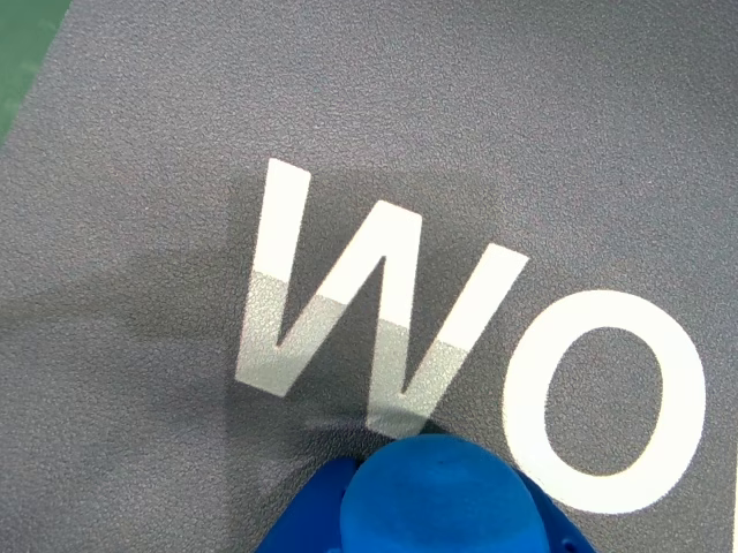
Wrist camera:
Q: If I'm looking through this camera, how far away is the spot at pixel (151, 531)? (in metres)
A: 0.074 m
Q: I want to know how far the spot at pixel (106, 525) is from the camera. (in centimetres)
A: 7.3 cm
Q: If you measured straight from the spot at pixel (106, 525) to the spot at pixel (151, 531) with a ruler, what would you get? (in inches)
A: 0.3 in
